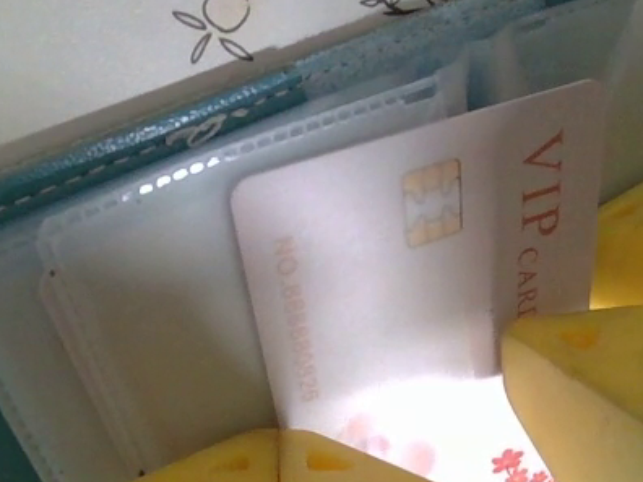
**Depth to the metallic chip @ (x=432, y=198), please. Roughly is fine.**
about 86 mm

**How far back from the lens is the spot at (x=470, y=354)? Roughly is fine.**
about 100 mm

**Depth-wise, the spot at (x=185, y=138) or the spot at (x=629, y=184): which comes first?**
the spot at (x=185, y=138)

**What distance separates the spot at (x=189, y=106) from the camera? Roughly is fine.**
about 75 mm

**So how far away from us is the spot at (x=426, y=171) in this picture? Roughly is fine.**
about 84 mm

